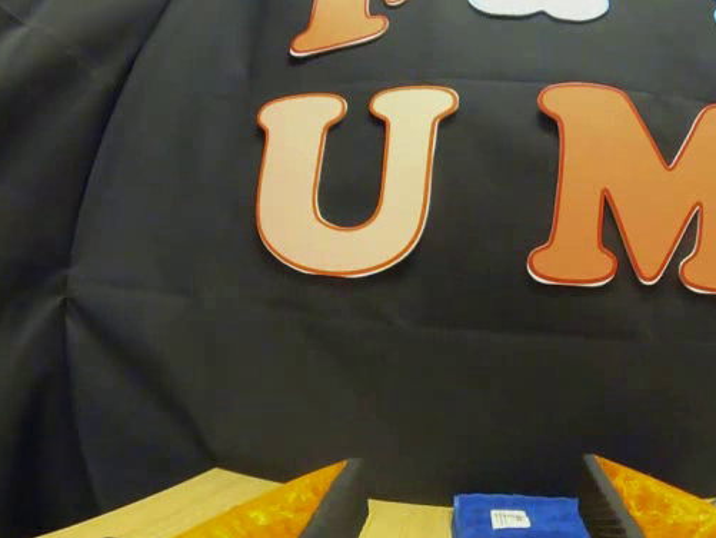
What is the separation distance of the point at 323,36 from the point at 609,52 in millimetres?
458

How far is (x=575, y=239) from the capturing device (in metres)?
0.55

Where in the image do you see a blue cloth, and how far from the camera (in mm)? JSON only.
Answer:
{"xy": [522, 525], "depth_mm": 495}

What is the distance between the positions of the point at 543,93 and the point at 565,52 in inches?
3.76

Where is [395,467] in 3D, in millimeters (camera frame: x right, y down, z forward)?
(42, 334, 626)

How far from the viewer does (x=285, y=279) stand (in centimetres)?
66.3

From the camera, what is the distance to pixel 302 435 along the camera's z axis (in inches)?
25.98

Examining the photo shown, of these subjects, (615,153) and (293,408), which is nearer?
(615,153)

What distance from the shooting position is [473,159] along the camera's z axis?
595 millimetres

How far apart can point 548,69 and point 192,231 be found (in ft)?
1.99

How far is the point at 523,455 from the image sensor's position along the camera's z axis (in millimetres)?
576

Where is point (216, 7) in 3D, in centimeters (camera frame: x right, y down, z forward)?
(-30.6, -55.2, 71.8)

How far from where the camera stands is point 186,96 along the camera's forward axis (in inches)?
28.09

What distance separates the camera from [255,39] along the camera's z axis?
0.71 meters

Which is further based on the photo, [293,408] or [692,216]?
[293,408]

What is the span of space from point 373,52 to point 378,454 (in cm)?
69.3

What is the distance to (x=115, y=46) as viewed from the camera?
688 mm
